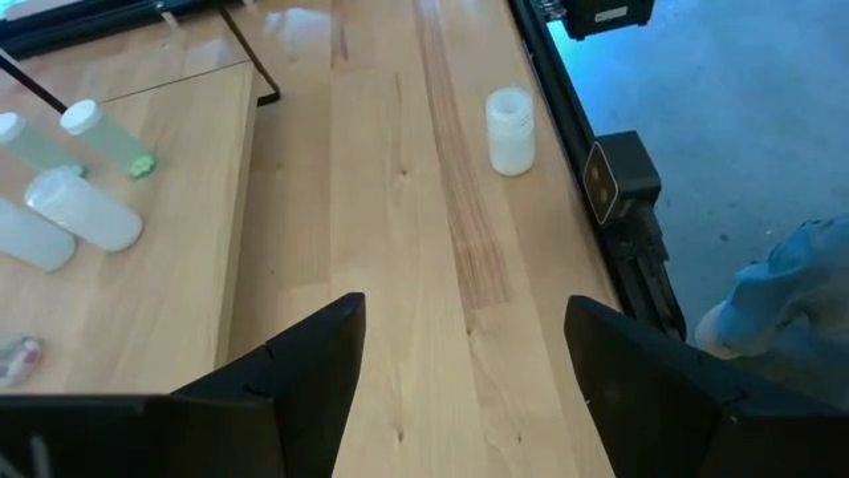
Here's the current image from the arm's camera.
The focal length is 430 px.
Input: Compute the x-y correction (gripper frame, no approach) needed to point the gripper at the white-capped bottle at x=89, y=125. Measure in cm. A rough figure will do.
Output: Move the gripper 26cm to the left and 3cm up.
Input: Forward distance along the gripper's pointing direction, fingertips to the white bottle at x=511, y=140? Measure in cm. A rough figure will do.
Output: 21cm along the approach axis.
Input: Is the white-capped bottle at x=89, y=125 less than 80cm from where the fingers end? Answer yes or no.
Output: Yes
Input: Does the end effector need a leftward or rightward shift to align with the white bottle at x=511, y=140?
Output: Right, judging by the image.
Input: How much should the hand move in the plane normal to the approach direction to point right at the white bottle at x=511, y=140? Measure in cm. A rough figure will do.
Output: The in-plane displacement from the gripper axis to the white bottle at x=511, y=140 amounts to 5cm to the right and 2cm up.
